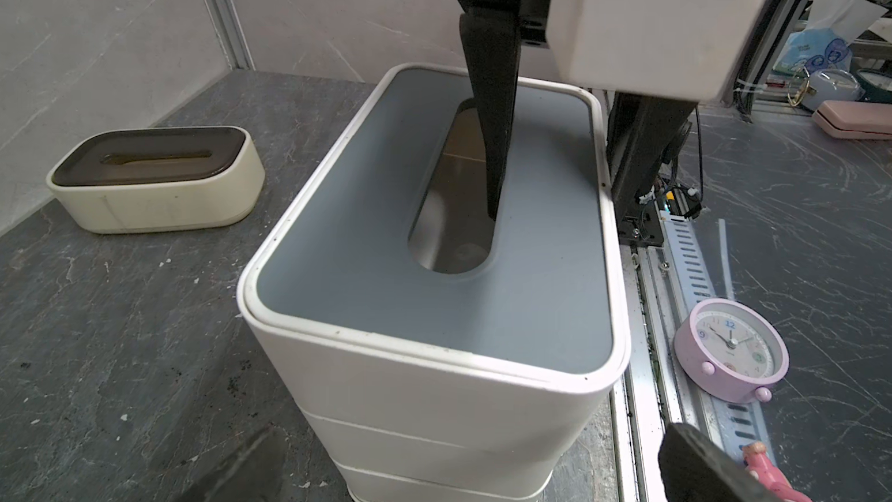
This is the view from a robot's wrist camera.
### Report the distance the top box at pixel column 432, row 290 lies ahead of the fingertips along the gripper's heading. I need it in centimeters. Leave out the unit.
4

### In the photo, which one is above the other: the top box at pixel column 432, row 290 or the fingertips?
the top box at pixel column 432, row 290

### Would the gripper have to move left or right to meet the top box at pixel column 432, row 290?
left

